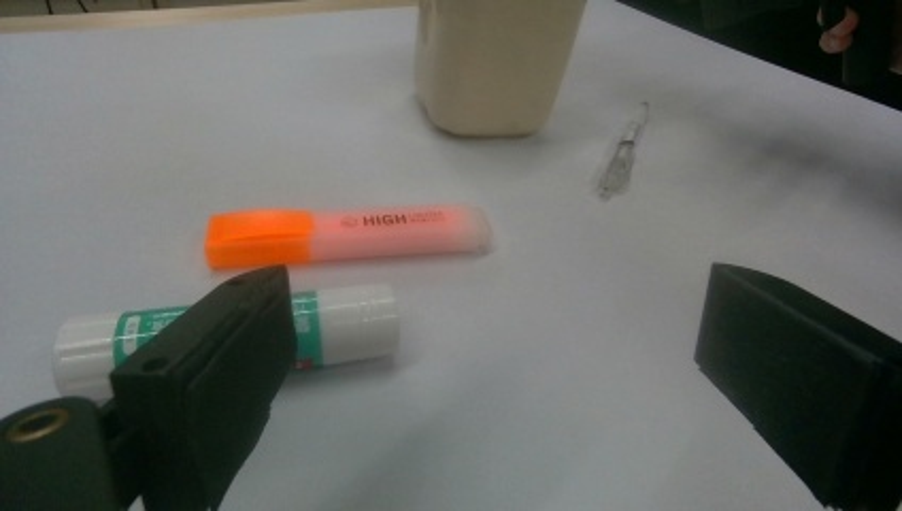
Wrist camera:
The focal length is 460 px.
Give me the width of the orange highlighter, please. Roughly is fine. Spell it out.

two centimetres

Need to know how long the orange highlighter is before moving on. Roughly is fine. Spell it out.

twelve centimetres

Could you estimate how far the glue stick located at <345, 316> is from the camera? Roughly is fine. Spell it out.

fifteen centimetres

